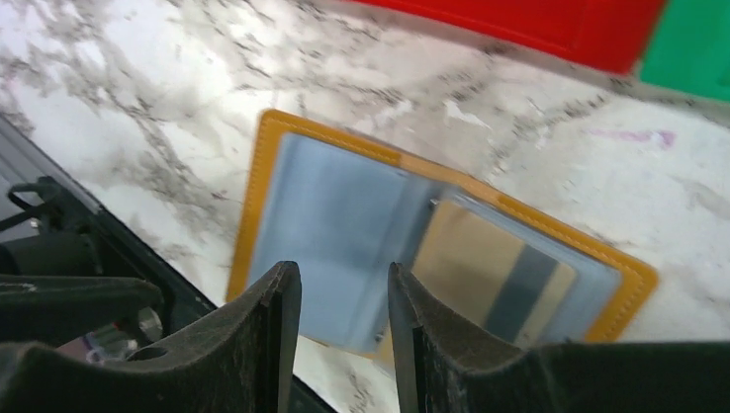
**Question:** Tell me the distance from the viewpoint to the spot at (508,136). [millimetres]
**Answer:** 159 millimetres.

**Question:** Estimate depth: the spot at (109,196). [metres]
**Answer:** 0.334 metres.

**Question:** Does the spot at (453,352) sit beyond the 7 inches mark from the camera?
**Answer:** No.

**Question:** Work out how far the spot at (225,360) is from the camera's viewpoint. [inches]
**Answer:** 2.7 inches.

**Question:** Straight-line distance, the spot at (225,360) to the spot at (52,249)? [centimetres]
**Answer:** 32.4 centimetres.

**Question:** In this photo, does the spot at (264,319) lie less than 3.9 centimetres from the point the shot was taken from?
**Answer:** No.

